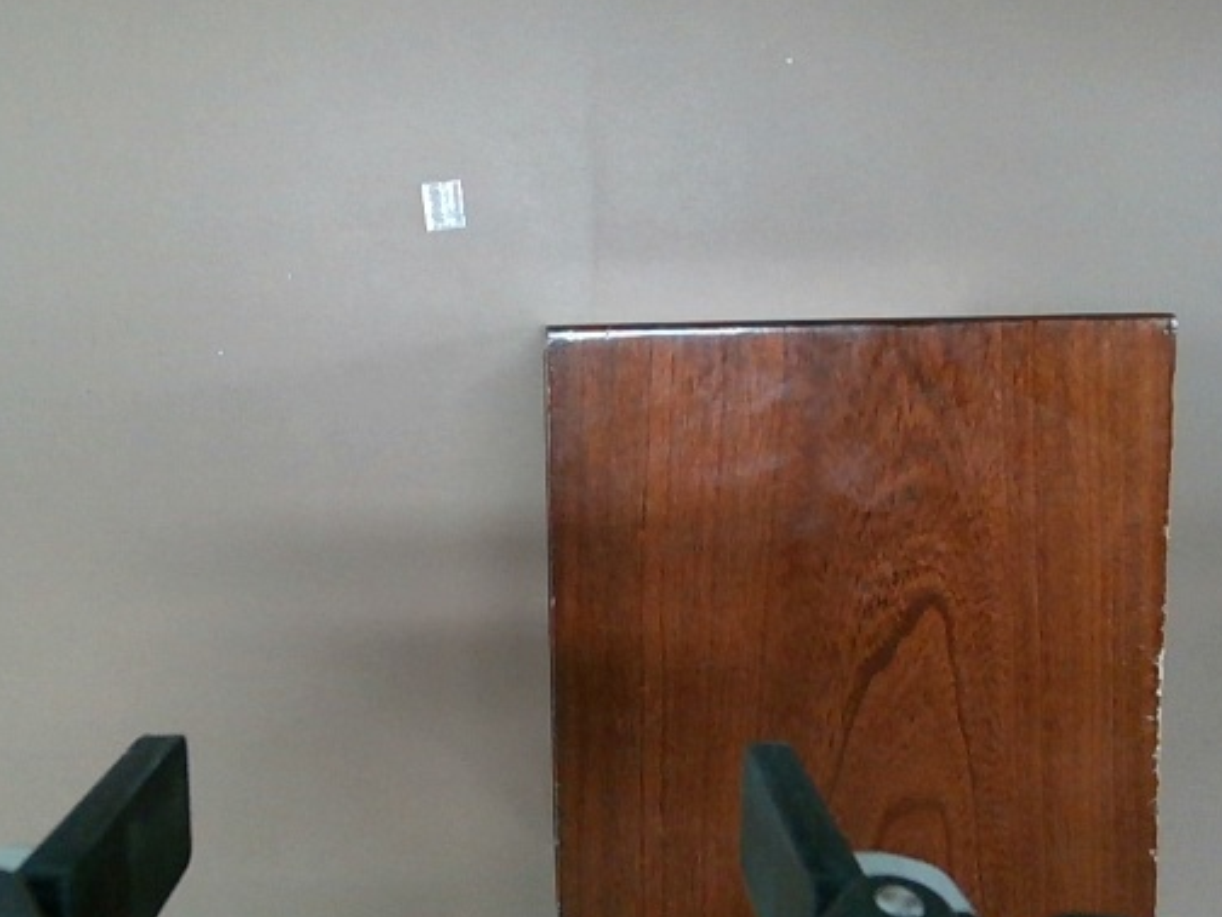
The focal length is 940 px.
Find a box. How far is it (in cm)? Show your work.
Location: (859, 619)
Edges: (553, 655), (1161, 642)
Apparent size = √((1161 - 553)² + (655 - 642)²) = 608 px
Real size ≈ 25.5 cm
Depth = focal length · real size / apparent size = 940 · 25.5 / 608 = 39.4 cm
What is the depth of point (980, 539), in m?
0.385
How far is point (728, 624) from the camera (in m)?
0.388
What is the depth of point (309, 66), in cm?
57.0
